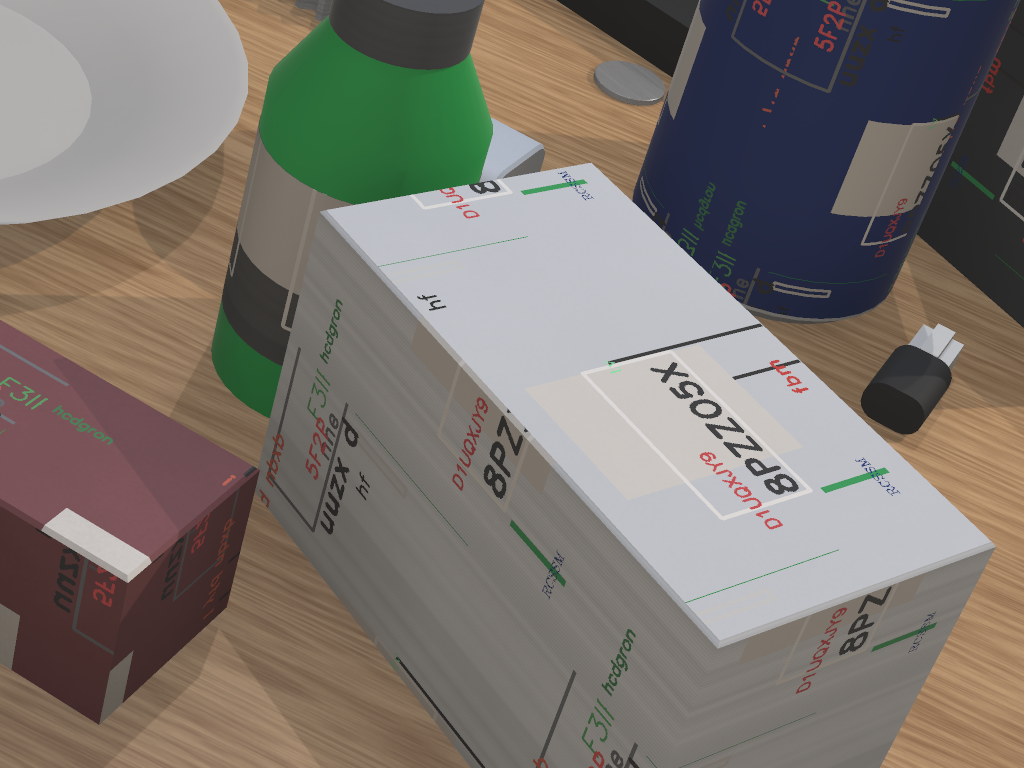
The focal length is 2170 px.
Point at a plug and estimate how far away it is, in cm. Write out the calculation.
Pixel: (912, 380)
Edges: (889, 358), (941, 395)
Size in pixels = √((941 − 889)² + (395 − 358)²) = 64 px
Actual size ≈ 1.6 cm
Distance = focal length × actual size ÷ size in pixels = 2170 × 1.6 ÷ 64 = 54.2 cm
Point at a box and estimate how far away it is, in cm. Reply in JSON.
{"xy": [599, 492], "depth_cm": 37.0}
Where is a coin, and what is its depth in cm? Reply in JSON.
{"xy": [629, 83], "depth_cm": 63.8}
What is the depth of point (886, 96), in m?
0.52
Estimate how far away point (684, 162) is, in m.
0.55
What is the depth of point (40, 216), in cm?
48.3
